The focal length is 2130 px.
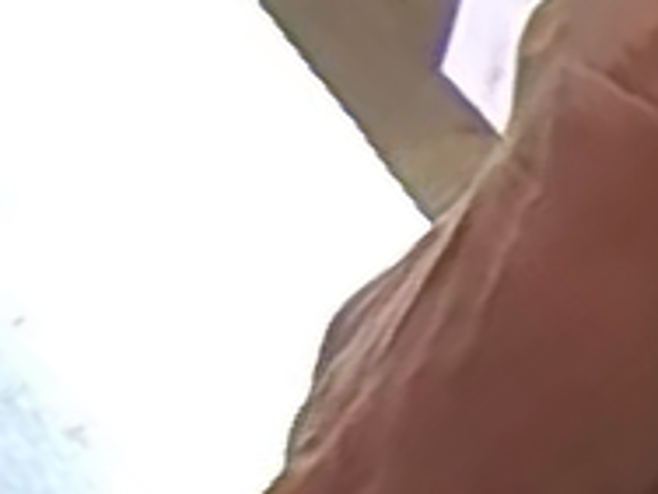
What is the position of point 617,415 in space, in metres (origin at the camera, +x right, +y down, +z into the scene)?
(0.040, 0.023, 0.300)

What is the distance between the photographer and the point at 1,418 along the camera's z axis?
486mm

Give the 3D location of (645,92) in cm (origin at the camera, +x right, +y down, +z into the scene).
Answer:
(4.4, -2.2, 29.8)

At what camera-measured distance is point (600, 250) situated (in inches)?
11.81

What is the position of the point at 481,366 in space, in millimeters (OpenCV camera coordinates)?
(22, 17, 308)

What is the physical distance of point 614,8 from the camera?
1.030 feet

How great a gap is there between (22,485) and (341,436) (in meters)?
0.159

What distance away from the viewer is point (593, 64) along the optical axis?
30.8 cm

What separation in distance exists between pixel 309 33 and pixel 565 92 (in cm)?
159.9

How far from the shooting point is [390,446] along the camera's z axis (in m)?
0.318

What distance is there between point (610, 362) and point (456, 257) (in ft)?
0.099

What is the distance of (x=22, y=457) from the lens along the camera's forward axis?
1.564ft

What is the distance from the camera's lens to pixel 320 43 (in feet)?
6.250

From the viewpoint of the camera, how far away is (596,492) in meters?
0.301

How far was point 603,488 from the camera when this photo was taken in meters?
0.301
